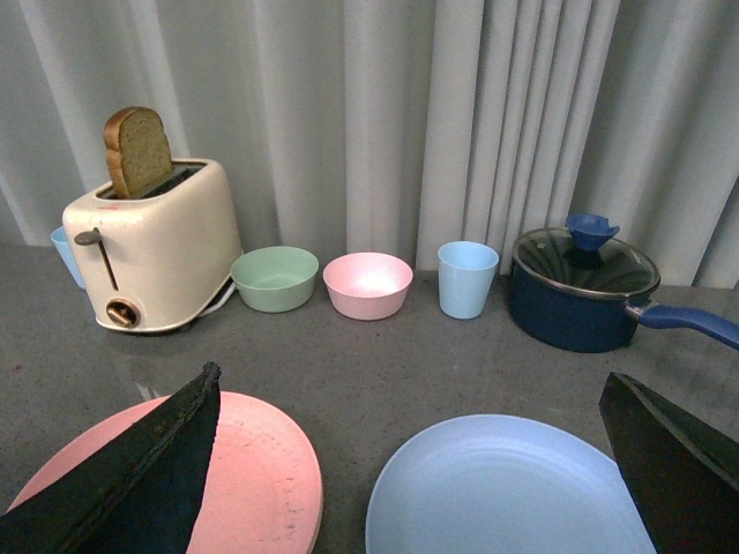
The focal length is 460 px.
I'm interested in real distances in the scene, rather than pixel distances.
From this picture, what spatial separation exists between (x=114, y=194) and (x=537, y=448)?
535mm

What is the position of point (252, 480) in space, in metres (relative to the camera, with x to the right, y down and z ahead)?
(-0.097, 0.164, 0.378)

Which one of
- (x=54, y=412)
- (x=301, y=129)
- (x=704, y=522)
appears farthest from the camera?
(x=301, y=129)

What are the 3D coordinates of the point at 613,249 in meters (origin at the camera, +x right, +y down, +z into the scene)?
(0.306, -0.041, 0.573)

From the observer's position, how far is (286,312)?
605mm

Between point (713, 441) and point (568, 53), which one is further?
point (568, 53)

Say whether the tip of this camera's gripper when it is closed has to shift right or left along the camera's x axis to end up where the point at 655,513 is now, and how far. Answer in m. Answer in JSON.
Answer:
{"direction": "right", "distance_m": 0.045}

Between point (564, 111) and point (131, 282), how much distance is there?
1.796ft

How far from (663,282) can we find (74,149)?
883 millimetres

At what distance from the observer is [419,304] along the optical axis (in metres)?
0.62

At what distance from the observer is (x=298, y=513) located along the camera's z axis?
0.35 m

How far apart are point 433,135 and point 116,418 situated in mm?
482

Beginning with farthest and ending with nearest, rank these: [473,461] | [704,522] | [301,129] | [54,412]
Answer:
[301,129]
[54,412]
[473,461]
[704,522]

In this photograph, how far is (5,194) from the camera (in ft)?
2.34

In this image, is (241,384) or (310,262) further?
(310,262)

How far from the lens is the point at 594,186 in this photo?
0.64 m

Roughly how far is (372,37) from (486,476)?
48.4cm

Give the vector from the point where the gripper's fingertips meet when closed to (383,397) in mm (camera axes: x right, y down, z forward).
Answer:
(7, 97, 376)

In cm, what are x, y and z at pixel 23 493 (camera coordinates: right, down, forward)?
(-25.4, 15.5, 33.5)

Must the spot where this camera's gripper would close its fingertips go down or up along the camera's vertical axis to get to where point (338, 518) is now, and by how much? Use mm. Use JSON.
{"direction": "down", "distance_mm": 165}

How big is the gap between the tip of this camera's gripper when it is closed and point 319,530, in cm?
30.9

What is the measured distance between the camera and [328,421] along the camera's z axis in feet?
1.47

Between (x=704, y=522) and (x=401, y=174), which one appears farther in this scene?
(x=401, y=174)

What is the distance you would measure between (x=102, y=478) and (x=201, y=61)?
0.65 m

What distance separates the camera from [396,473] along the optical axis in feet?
1.22

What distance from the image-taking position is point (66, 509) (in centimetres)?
6.1

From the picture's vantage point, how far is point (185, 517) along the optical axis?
85mm
